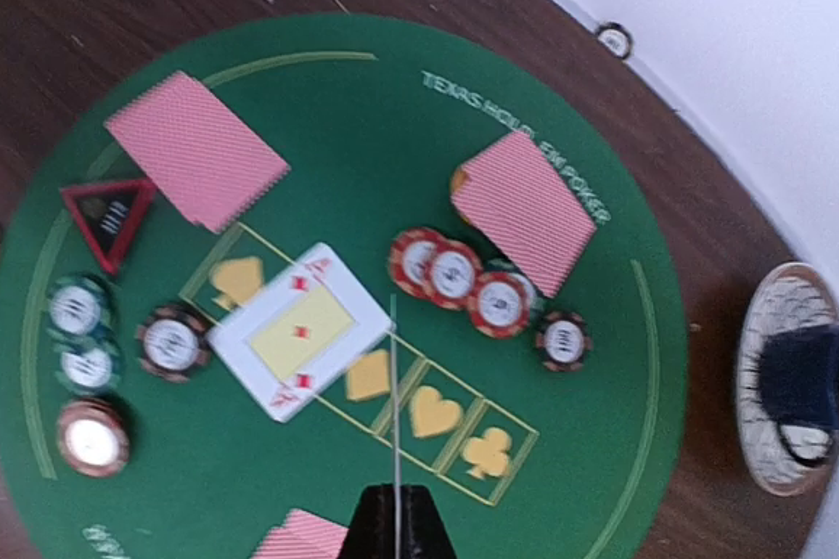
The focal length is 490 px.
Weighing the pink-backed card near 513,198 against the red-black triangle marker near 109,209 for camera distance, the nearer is the red-black triangle marker.
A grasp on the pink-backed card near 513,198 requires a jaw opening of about 9.6 centimeters.
